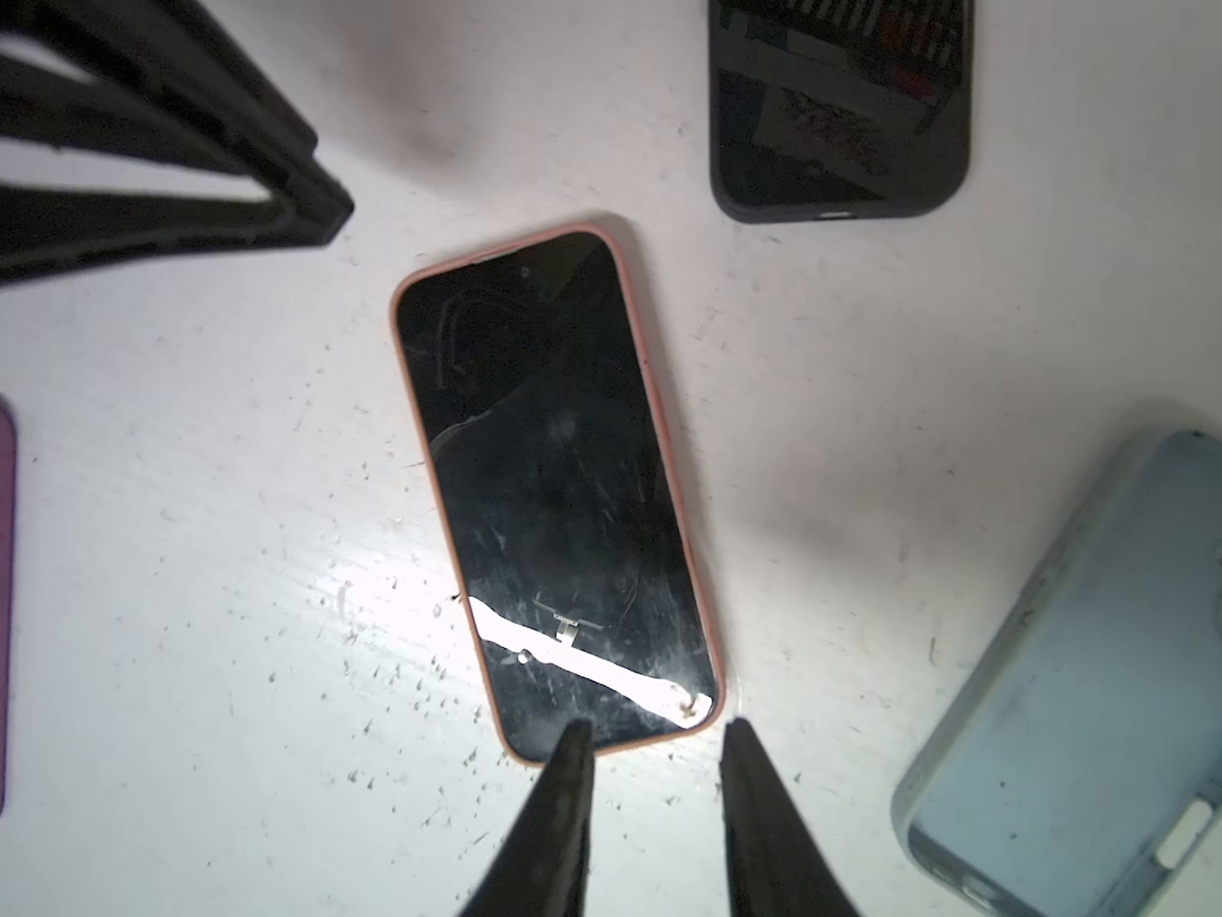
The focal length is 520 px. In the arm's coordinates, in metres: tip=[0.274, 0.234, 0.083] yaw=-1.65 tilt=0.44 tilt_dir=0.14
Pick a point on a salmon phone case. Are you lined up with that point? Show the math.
Salmon phone case: at (535, 635)
Going straight down, the gripper lands at: (675, 617)
Gap right in the image ≈ -0.045 m
Gap up in the image ≈ -0.006 m
Image right, in the arm's axes = (cos(yaw), sin(yaw)) = (cos(-1.65), sin(-1.65)) = (-0.079, -0.997)
Image up, in the arm's axes = (-sin(yaw), cos(yaw)) = (0.997, -0.079)
Move = gap right × image right + gap up × image up = -0.045 × (-0.079, -0.997) + (-0.006) × (0.997, -0.079) = (-0.002, 0.045) m
New position = tip + move = (0.274, 0.234) + (-0.002, 0.045) = (0.272, 0.279) m
Length of the move = √((-0.002)² + 0.045²) = 0.045 m
Lined up (within 0.02 m)? 0.045 ≥ 0.02, so no
